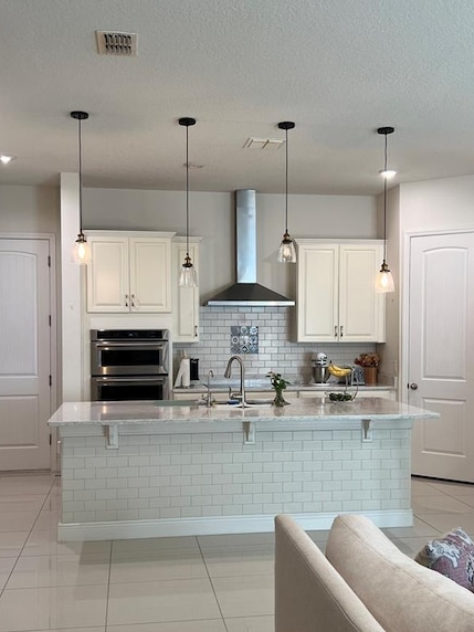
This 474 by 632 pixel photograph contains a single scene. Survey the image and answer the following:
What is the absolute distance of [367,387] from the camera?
6814 millimetres

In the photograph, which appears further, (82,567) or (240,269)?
(240,269)

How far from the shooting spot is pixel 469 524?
498cm

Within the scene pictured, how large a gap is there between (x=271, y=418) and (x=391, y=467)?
1.14 meters

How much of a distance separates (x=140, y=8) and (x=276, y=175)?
3.45 metres

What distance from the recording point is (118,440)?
4.66 meters

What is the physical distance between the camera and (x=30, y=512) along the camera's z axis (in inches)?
212

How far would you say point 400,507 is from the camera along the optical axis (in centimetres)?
503

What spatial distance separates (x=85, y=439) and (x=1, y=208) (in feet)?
10.6

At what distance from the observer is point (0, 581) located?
387 cm

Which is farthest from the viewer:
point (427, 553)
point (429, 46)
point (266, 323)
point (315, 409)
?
point (266, 323)

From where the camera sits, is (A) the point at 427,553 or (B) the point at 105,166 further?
(B) the point at 105,166

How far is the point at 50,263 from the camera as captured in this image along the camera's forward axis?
694 cm

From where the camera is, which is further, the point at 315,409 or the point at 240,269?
the point at 240,269

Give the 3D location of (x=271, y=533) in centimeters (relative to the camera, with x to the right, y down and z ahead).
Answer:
(25, 160, 483)

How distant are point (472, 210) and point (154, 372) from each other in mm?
3386

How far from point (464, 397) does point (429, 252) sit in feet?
4.73

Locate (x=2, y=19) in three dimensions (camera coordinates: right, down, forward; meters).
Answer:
(-1.07, -1.35, 3.10)

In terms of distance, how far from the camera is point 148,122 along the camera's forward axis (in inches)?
184

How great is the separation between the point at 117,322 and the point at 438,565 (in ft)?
15.9

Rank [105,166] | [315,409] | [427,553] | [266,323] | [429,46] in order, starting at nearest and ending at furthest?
[427,553] < [429,46] < [315,409] < [105,166] < [266,323]

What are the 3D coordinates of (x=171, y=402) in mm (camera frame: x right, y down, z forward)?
(-525, 701, 5343)

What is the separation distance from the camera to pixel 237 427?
4.79 m
